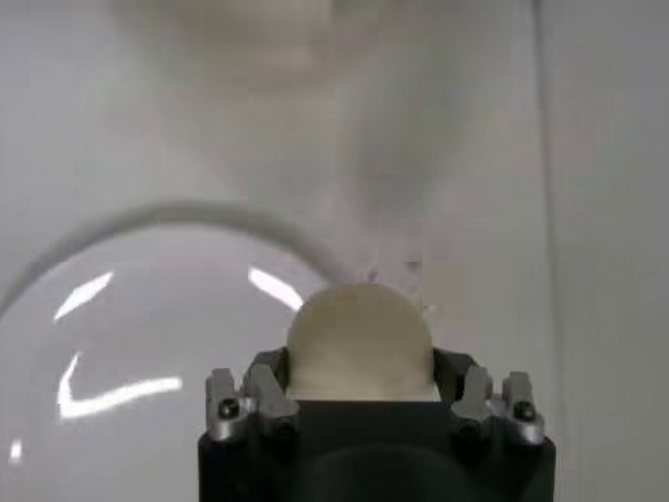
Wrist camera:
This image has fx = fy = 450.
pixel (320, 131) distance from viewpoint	40 centimetres
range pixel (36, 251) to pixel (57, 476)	17 centimetres
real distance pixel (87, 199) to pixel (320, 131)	20 centimetres
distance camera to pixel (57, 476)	34 centimetres
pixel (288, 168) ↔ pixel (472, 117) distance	19 centimetres
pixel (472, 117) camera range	43 centimetres
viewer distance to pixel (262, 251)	38 centimetres
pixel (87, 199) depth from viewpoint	36 centimetres
